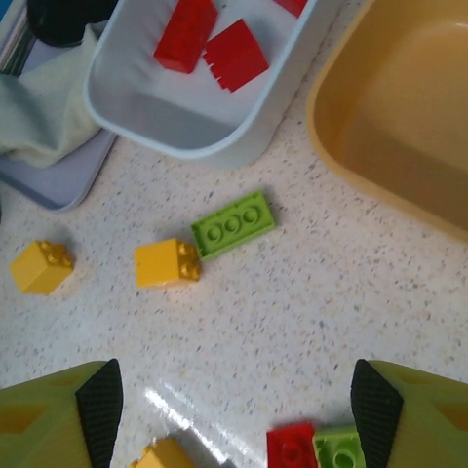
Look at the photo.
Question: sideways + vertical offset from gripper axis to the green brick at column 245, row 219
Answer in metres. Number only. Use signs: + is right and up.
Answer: (0.009, -0.045)

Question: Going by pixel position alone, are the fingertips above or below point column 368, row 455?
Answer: above

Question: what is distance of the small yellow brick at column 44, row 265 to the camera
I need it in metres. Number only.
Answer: 0.331

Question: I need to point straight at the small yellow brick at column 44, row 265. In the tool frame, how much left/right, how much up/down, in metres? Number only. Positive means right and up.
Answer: (-0.165, -0.096)

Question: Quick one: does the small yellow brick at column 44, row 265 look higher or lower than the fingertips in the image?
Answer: higher

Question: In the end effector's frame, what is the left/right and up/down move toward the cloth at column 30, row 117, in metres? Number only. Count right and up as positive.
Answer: (-0.199, 0.014)

